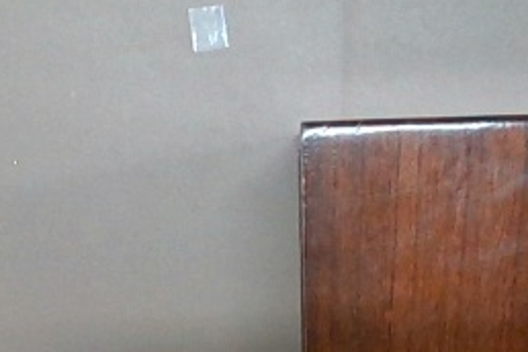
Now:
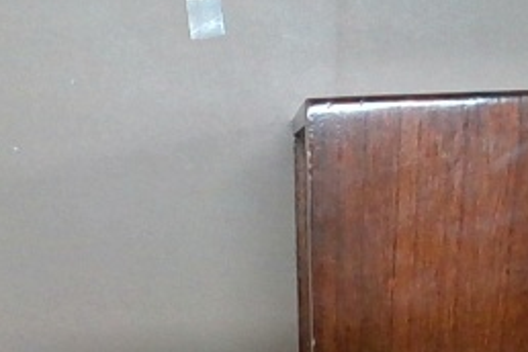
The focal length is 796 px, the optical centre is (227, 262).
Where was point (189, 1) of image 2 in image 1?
[192, 12]
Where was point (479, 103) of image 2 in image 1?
[483, 127]
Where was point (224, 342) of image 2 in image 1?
out of view
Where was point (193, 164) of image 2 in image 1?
[195, 180]
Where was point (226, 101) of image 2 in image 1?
[229, 115]
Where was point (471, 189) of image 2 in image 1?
[474, 218]
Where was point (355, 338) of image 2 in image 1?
out of view
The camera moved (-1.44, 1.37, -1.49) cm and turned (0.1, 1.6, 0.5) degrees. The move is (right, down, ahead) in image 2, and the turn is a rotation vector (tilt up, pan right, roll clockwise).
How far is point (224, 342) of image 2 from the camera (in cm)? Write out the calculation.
Match in image 1: out of view, so can't triangulate
Estimated depth ≈ 59.1 cm
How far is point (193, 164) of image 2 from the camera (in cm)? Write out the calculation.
Match in image 1: (195, 180)
Lens distortion: small
Corrected for the turn = (195, 180) rotated by (-0.1, -1.6, -0.5) degrees = (172, 182)
Disparity in x = 172 − 193 = -21 px
Pixels from centre = 172 − 227 = -55 px
Depth = (focal length × move right − pixels from centre × move ahead) / disparity = (796 × (-1.44) − (-55) × (-1.49)) / (-21) = (-1146.24 − 81.95) / (-21) = -1228.19 / (-21) = 58.5 cm
